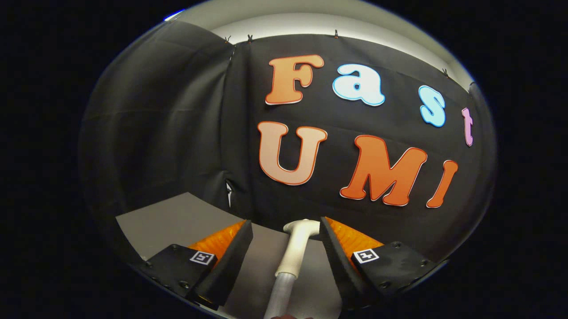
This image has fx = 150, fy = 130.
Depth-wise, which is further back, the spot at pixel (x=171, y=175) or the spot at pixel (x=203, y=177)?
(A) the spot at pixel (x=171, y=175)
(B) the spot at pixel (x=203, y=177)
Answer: B
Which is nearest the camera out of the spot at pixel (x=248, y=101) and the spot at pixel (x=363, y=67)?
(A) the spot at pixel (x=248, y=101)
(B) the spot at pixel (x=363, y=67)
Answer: B
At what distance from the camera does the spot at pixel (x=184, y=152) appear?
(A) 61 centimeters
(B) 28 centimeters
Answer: A
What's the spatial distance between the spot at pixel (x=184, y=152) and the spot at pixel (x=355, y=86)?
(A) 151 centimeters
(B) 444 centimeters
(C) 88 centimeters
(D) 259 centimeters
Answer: C
